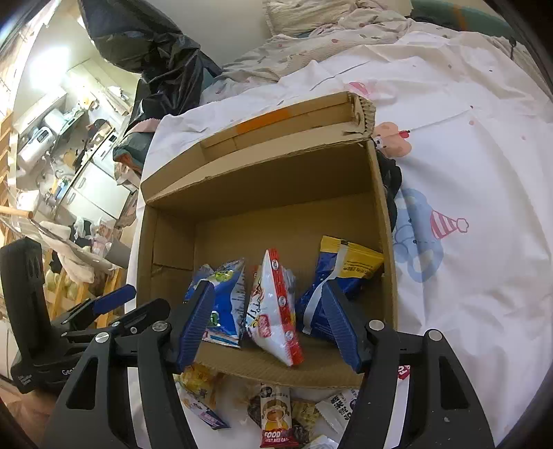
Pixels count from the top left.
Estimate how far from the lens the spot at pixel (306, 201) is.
The spot at pixel (306, 201) sits about 25.4cm away.

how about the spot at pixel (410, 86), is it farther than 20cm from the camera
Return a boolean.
True

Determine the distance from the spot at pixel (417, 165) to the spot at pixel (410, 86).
Best guess: 22.7cm.

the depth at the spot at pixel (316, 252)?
Approximately 23.8cm.

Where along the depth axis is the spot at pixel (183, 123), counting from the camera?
Around 54.1cm.

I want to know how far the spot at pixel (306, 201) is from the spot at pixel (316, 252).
I get 6.3cm.

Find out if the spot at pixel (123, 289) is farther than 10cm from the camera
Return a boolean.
True

